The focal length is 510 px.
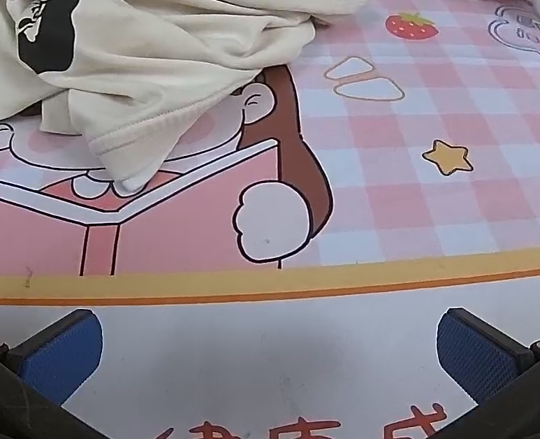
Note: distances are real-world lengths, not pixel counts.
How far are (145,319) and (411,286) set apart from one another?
0.339 feet

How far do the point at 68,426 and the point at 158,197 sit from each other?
17.8 cm

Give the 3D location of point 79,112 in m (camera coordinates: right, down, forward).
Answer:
(-0.089, -0.049, 0.230)

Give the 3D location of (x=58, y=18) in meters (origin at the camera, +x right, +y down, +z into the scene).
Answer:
(-0.101, -0.095, 0.222)

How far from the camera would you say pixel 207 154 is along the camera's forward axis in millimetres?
256

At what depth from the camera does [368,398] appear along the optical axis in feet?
0.553

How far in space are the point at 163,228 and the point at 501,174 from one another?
0.165 m

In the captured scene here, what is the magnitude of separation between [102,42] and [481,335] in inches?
8.18

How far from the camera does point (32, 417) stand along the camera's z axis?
0.066 meters

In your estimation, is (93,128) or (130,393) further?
(93,128)

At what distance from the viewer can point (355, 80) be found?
0.296 metres

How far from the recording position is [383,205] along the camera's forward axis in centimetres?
23.2

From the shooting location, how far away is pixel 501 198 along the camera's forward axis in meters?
0.230

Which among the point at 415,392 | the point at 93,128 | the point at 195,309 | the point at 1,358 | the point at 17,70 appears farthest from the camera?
the point at 17,70

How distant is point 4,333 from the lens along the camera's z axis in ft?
0.611

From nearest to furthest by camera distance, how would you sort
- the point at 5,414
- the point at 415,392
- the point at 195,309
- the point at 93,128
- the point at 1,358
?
1. the point at 5,414
2. the point at 1,358
3. the point at 415,392
4. the point at 195,309
5. the point at 93,128

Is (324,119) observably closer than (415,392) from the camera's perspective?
No

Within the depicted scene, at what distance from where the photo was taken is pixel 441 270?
204mm

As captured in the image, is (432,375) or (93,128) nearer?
(432,375)

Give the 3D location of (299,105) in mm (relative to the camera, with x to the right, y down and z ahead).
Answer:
(16, -62, 281)

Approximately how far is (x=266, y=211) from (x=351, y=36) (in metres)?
0.164

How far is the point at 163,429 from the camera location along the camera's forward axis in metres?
0.162

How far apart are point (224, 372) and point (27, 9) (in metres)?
0.210
